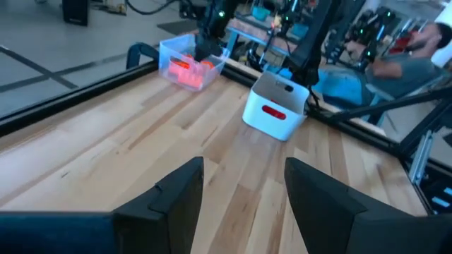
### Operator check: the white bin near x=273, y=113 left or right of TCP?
Right

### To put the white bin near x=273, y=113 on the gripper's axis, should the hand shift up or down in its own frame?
Down

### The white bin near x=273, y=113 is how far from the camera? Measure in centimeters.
51.2 centimetres

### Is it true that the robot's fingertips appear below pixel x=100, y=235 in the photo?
No

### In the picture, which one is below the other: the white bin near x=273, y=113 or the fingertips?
The fingertips

